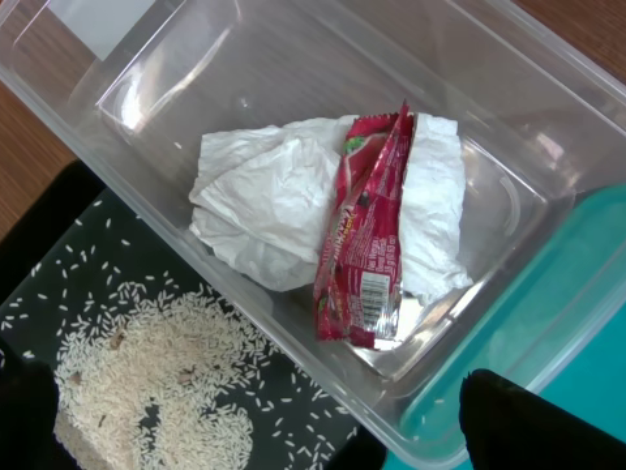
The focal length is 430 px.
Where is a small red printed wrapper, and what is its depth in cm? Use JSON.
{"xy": [356, 294], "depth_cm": 23.8}
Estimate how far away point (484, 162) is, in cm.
28.0
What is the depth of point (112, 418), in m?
0.299
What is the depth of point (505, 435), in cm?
7.9
